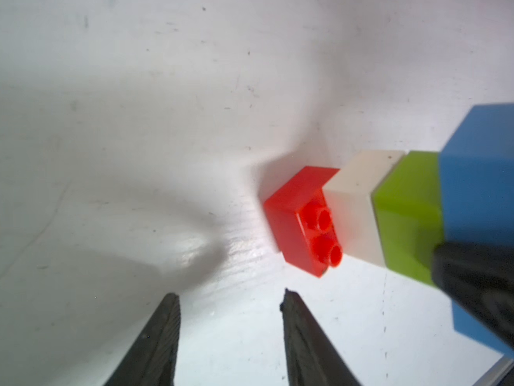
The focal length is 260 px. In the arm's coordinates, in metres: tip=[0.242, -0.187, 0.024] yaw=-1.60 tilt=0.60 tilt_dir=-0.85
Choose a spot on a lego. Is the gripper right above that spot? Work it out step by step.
Lego: pixel (296, 209)
Where the gripper would land: (217, 283)
Error right in the image ≈ 0.024 m
Error up in the image ≈ 0.032 m
Image right, in the arm's axes = (cos(yaw), sin(yaw)) = (cos(-1.60), sin(-1.60)) = (-0.029, -1.000)
Image up, in the arm's axes = (-sin(yaw), cos(yaw)) = (1.000, -0.029)
Move = error right * image right + error up * image up = 0.024 * (-0.029, -1.000) + 0.032 * (1.000, -0.029) = (0.031, -0.025) m
New position = tip + move = (0.242, -0.187) + (0.031, -0.025) = (0.273, -0.212) m
Length of the move = sqrt(0.031^2 + (-0.025)^2) = 0.040 m
Lined up (within 0.02 m)? 0.040 >= 0.02, so no
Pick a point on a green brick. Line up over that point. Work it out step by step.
Green brick: pixel (407, 204)
Where the gripper would land: (217, 283)
Error right in the image ≈ 0.045 m
Error up in the image ≈ 0.037 m
Image right, in the arm's axes = (cos(yaw), sin(yaw)) = (cos(-1.60), sin(-1.60)) = (-0.029, -1.000)
Image up, in the arm's axes = (-sin(yaw), cos(yaw)) = (1.000, -0.029)
Move = error right * image right + error up * image up = 0.045 * (-0.029, -1.000) + 0.037 * (1.000, -0.029) = (0.036, -0.046) m
New position = tip + move = (0.242, -0.187) + (0.036, -0.046) = (0.278, -0.233) m
Length of the move = sqrt(0.036^2 + (-0.046)^2) = 0.058 m
Lined up to begin with (within 0.02 m)? 0.058 >= 0.02, so no
